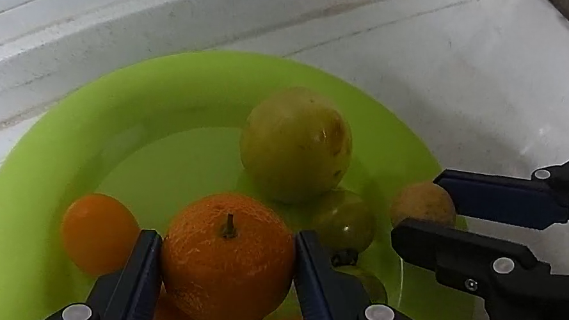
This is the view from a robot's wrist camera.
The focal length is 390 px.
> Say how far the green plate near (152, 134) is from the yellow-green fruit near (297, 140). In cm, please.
8.1
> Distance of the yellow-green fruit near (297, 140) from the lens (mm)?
148
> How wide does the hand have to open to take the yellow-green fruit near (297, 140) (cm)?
4.5
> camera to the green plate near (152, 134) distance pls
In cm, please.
19.7
